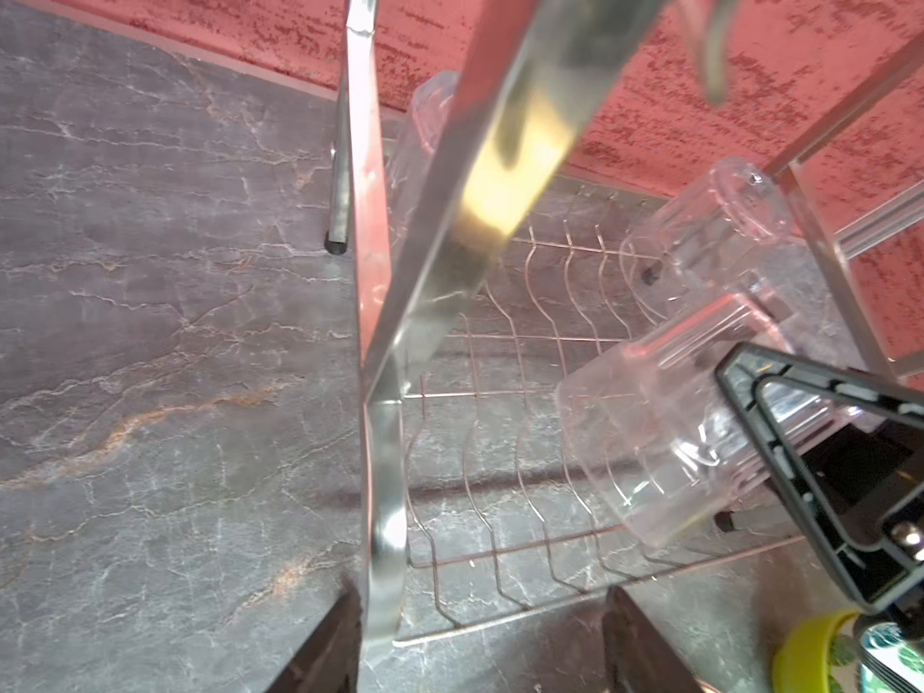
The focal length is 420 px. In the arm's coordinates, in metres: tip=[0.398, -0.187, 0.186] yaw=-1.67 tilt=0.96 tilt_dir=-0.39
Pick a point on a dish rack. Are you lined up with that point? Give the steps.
Dish rack: at (506, 563)
Going straight down, the gripper lands at: (359, 598)
Error right in the picture ≈ 0.093 m
Error up in the picture ≈ 0.017 m
Picture right, in the arm's axes = (cos(yaw), sin(yaw)) = (cos(-1.67), sin(-1.67)) = (-0.099, -0.995)
Picture up, in the arm's axes = (-sin(yaw), cos(yaw)) = (0.995, -0.099)
Move = error right × picture right + error up × picture up = 0.093 × (-0.099, -0.995) + 0.017 × (0.995, -0.099) = (0.008, -0.094) m
Goal = tip + move = (0.398, -0.187) + (0.008, -0.094) = (0.406, -0.281) m
Distance to move = √(0.008² + (-0.094)²) = 0.094 m
Lined up (within 0.02 m)? 0.094 ≥ 0.02, so no
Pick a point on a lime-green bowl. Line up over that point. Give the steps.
Lime-green bowl: at (801, 660)
Going straight down, the gripper lands at: (359, 598)
Error right in the picture ≈ 0.305 m
Error up in the picture ≈ -0.041 m
Picture right, in the arm's axes = (cos(yaw), sin(yaw)) = (cos(-1.67), sin(-1.67)) = (-0.099, -0.995)
Picture up, in the arm's axes = (-sin(yaw), cos(yaw)) = (0.995, -0.099)
Move = error right × picture right + error up × picture up = 0.305 × (-0.099, -0.995) + (-0.041) × (0.995, -0.099) = (-0.071, -0.299) m
Goal = tip + move = (0.398, -0.187) + (-0.071, -0.299) = (0.327, -0.486) m
Distance to move = √((-0.071)² + (-0.299)²) = 0.307 m
Lined up to begin with (within 0.02 m)? 0.307 ≥ 0.02, so no
